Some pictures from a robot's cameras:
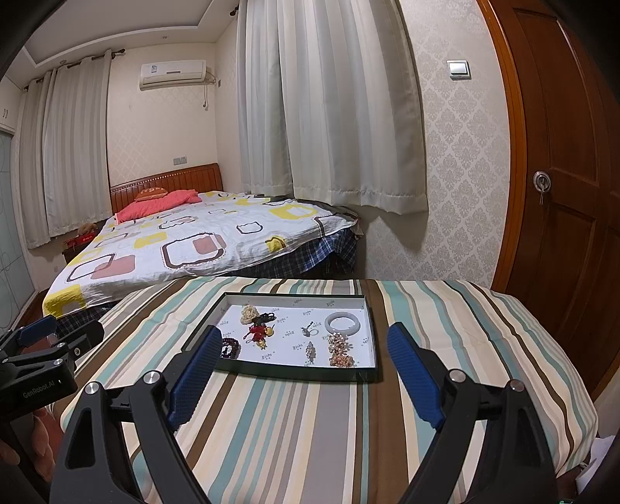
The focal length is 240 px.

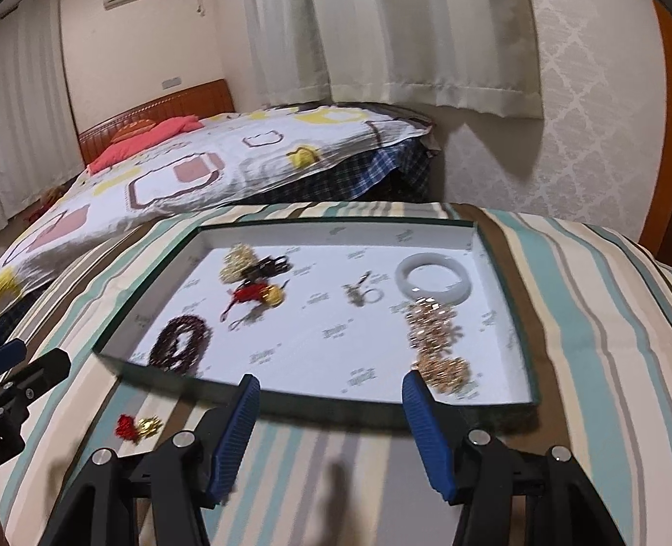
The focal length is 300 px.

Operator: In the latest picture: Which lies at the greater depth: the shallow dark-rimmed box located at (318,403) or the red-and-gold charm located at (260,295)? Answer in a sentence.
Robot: Out of the shallow dark-rimmed box located at (318,403) and the red-and-gold charm located at (260,295), the one further from the camera is the red-and-gold charm.
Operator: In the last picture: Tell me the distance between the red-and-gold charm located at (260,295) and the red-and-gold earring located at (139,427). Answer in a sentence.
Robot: The direct distance between the red-and-gold charm located at (260,295) and the red-and-gold earring located at (139,427) works out to 152 mm.
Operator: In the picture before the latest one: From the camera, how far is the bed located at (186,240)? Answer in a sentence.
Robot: Looking through the camera, the bed located at (186,240) is about 924 mm away.
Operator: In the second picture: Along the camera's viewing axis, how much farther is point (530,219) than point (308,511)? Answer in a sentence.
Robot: Along the optical axis, point (530,219) is offset behind point (308,511) by 275 mm.
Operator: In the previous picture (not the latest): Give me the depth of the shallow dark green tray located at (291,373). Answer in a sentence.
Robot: The camera sees the shallow dark green tray located at (291,373) at a depth of 334 mm.
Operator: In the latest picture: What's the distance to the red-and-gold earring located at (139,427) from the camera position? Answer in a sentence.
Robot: The image puts the red-and-gold earring located at (139,427) at a depth of 161 mm.
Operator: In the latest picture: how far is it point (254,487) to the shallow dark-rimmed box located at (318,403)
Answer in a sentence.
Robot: The estimated distance from the shallow dark-rimmed box located at (318,403) to point (254,487) is 65 mm.
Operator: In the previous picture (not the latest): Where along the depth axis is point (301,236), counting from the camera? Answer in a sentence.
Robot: The distance from the camera to point (301,236) comes out to 1022 mm.
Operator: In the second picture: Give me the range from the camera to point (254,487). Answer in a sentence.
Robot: Point (254,487) lies at roughly 133 mm from the camera.
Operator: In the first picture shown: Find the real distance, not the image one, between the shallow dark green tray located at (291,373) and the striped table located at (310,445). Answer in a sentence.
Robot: The shallow dark green tray located at (291,373) and the striped table located at (310,445) are 120 mm apart.
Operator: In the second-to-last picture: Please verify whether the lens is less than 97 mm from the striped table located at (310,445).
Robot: no
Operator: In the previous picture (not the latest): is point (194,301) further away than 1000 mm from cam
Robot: no
